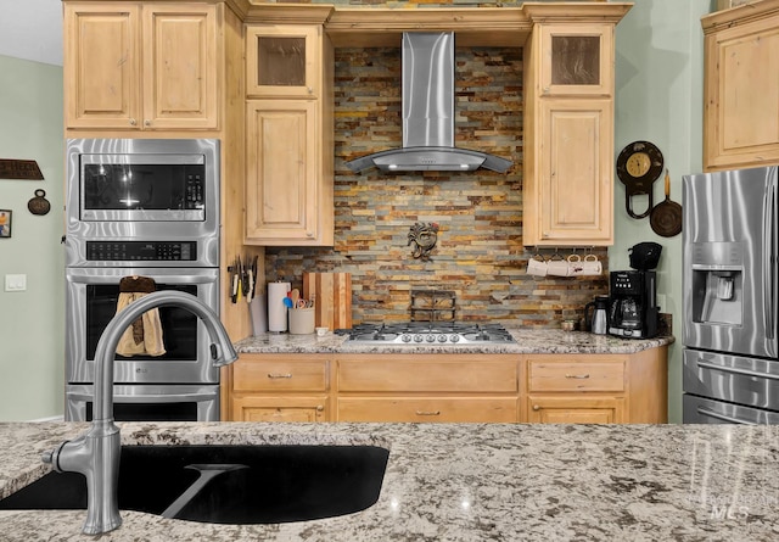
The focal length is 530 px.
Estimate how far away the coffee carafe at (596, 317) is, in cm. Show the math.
Edge pixels: (597, 295), (595, 334)
True size: about 22.9 cm
Size in the image = sqrt((597 - 595)^2 + (334 - 295)^2) = 39 px
Distance = focal length * true size / size in the image = 530 * 22.9 / 39 = 311.2 cm
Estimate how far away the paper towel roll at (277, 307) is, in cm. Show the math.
Edge pixels: (279, 281), (279, 332)
True size: about 30.6 cm
Size in the image = 332 - 281 = 51 px
Distance = focal length * true size / size in the image = 530 * 30.6 / 51 = 318.0 cm
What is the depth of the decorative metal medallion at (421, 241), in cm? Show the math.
Edge pixels: (423, 222), (423, 260)
True size: about 24.4 cm
Size in the image = 260 - 222 = 38 px
Distance = focal length * true size / size in the image = 530 * 24.4 / 38 = 340.3 cm
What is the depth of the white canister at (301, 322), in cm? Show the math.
Edge pixels: (301, 307), (301, 334)
True size: about 16.0 cm
Size in the image = 334 - 307 = 27 px
Distance = focal length * true size / size in the image = 530 * 16.0 / 27 = 314.1 cm
